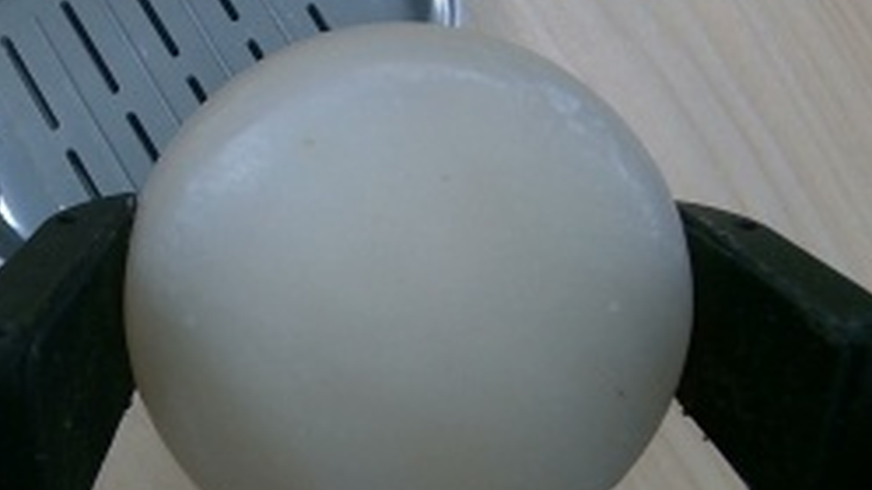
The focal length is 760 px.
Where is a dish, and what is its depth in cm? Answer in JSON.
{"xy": [113, 26], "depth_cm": 19.8}
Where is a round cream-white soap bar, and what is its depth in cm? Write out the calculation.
Position in the image: (404, 295)
Opposite edges: (127, 301), (691, 301)
Apparent size = 691 - 127 = 564 px
Real size ≈ 6.5 cm
Depth = focal length * real size / apparent size = 760 * 6.5 / 564 = 8.8 cm
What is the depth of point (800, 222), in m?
0.23
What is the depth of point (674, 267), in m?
0.09
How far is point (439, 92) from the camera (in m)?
0.08
